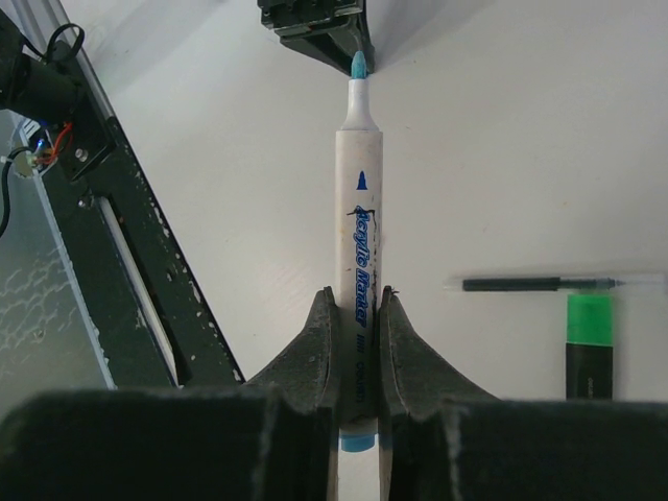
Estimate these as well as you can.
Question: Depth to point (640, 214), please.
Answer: Depth: 28.6 centimeters.

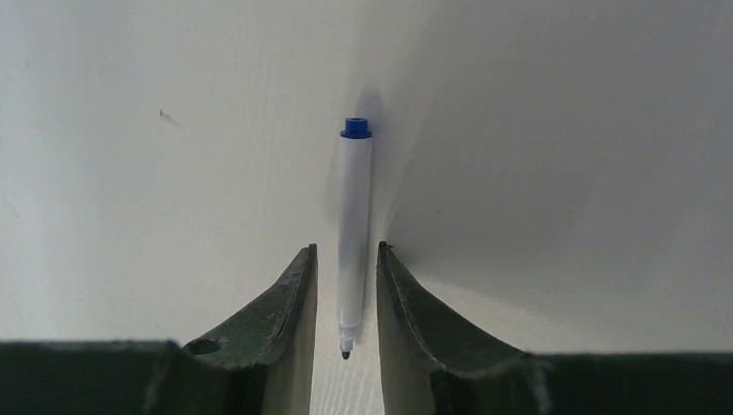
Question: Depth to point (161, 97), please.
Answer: Depth: 18.0 centimeters.

